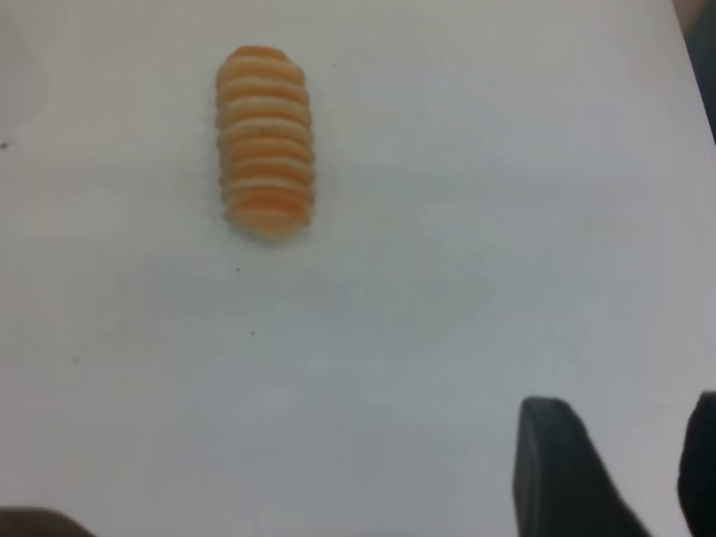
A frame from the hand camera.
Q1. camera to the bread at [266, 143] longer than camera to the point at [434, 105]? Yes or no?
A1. no

